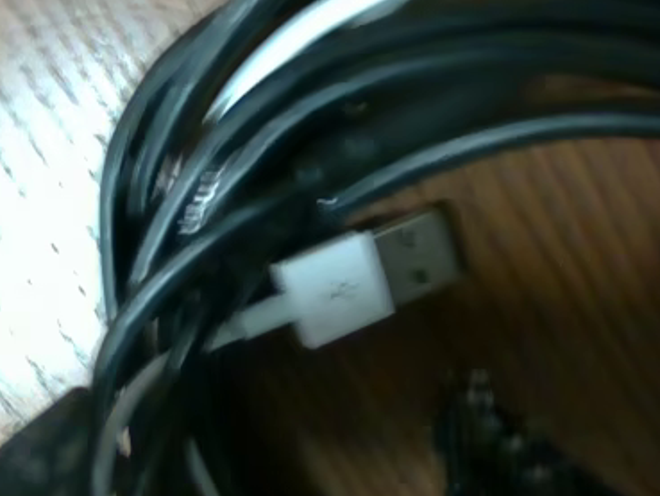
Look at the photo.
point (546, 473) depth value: 3 in
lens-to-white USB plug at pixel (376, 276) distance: 4 in
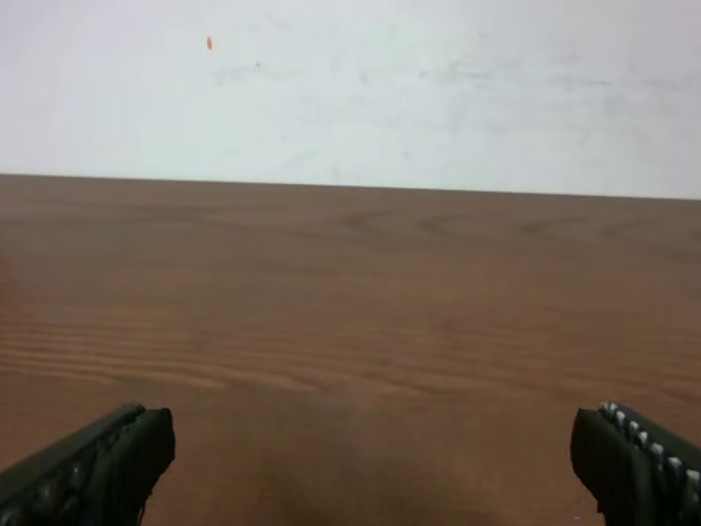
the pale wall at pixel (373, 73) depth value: 21 in
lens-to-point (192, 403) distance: 12 in
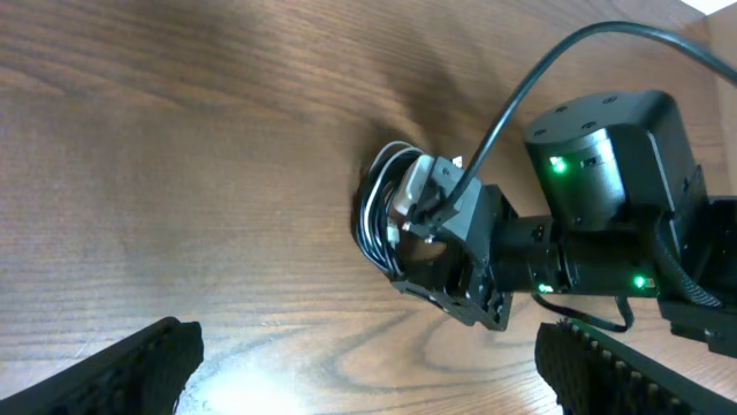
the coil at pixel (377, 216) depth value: 13 in
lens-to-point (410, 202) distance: 10 in
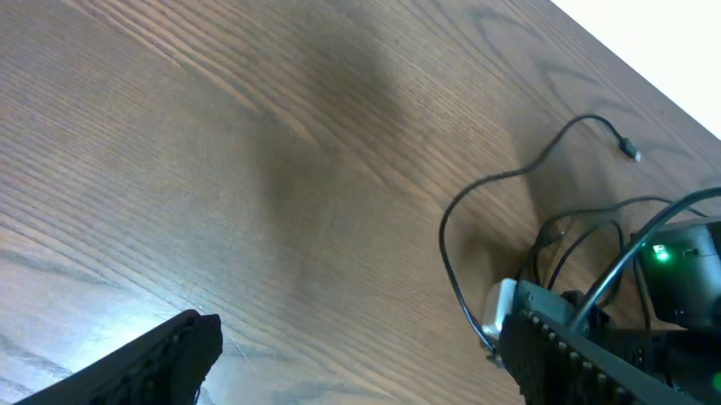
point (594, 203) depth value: 18 in
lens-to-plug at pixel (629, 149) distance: 20 in
